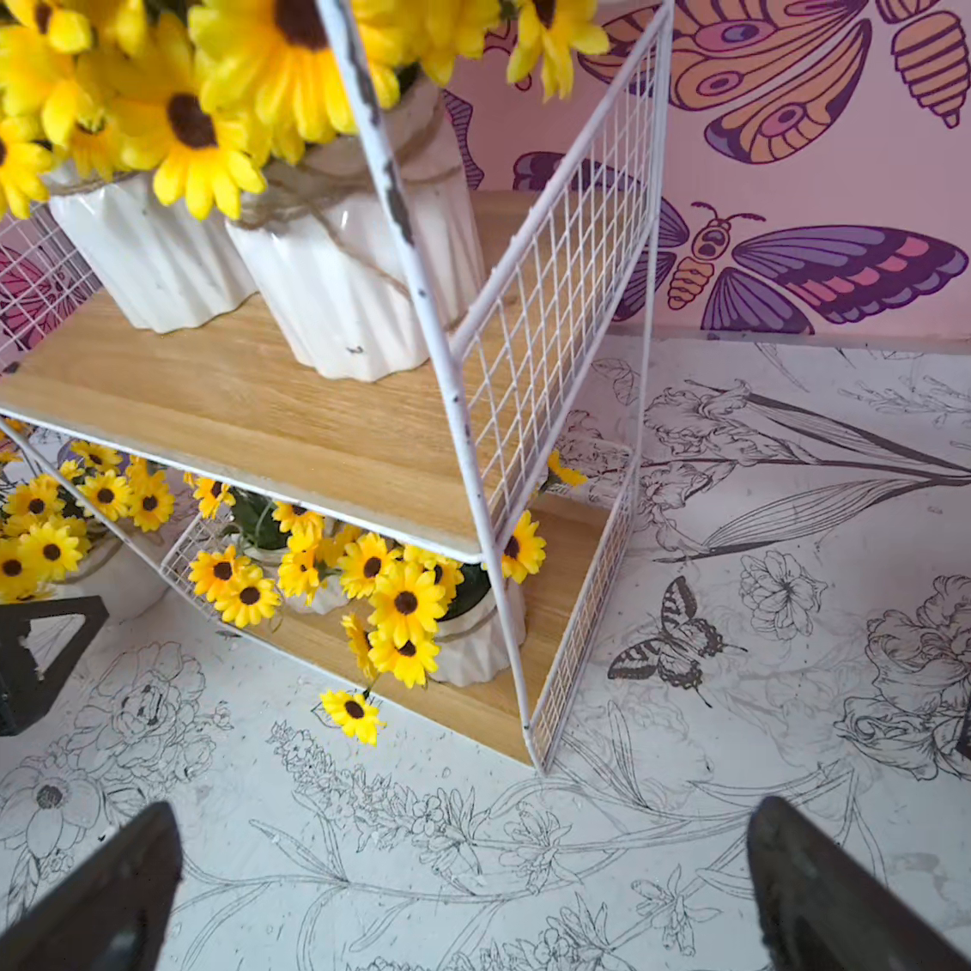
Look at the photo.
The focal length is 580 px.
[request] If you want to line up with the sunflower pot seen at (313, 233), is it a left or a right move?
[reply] left
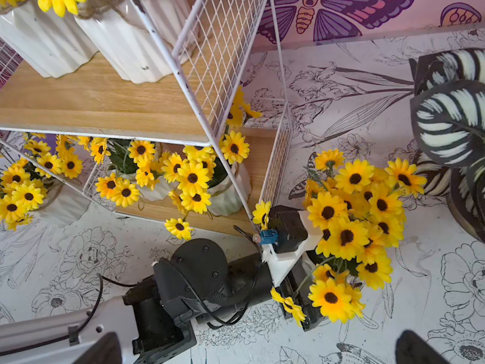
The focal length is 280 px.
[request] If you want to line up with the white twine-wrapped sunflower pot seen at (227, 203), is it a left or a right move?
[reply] left
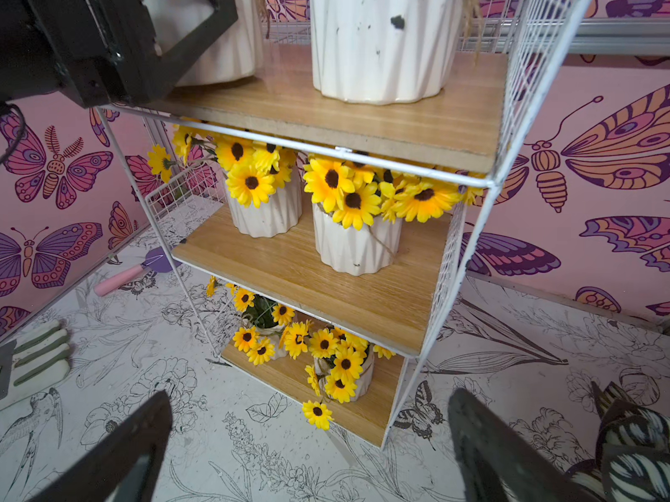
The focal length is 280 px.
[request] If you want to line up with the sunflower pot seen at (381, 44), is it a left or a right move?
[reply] right
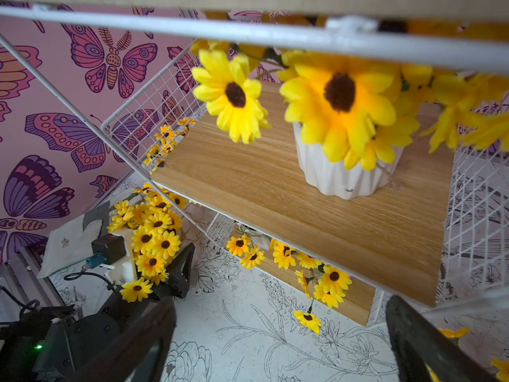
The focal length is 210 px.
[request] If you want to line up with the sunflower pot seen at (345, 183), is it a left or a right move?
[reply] right
